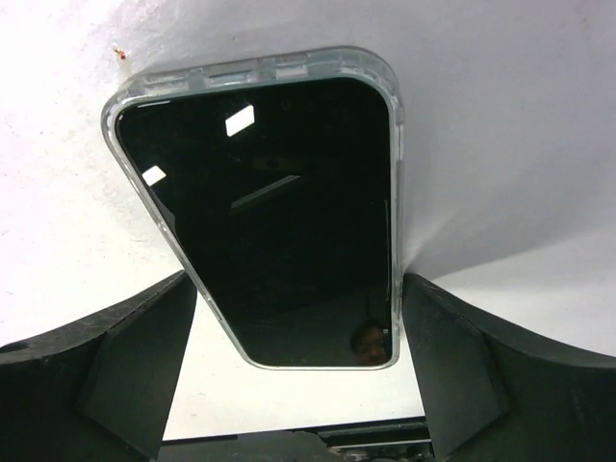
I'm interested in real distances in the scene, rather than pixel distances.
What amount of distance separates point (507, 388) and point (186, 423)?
0.330 meters

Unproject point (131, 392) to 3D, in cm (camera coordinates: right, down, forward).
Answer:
(-4.2, 4.0, 9.1)

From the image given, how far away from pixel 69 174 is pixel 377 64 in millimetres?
100

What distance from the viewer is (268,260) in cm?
12.8

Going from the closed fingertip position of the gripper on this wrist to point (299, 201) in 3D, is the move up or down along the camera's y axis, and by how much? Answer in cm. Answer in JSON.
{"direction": "up", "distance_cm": 2.7}

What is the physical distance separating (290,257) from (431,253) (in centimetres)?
5.1

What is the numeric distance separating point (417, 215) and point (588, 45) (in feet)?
0.196

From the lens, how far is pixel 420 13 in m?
0.079

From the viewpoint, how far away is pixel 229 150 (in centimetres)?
9.6

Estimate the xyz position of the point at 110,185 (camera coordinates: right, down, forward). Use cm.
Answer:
(-6.3, -1.4, 12.2)

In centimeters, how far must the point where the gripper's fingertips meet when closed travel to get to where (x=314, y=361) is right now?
5.5

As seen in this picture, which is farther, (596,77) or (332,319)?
(332,319)

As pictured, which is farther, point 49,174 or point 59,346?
point 49,174

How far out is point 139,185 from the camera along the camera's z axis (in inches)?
4.21

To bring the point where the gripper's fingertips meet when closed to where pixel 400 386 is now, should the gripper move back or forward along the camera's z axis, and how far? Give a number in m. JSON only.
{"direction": "forward", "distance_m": 0.084}

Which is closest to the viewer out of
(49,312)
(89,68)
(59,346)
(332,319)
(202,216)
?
(59,346)

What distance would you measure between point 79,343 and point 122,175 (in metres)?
0.061

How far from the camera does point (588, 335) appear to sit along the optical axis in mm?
173

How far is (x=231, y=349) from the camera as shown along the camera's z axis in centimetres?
21.0

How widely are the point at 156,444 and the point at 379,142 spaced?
4.10 inches

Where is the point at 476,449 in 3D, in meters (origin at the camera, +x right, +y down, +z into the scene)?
(0.038, 0.049, 0.084)

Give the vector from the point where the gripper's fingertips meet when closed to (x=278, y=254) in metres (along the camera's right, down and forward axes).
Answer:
(-0.006, -0.010, -0.024)

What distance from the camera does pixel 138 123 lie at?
0.092 metres

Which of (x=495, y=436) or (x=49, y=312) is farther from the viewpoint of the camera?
(x=49, y=312)

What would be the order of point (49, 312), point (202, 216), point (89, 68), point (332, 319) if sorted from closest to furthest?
point (89, 68) → point (202, 216) → point (332, 319) → point (49, 312)

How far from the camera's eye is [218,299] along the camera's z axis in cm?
14.6

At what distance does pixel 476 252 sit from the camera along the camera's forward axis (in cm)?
13.5
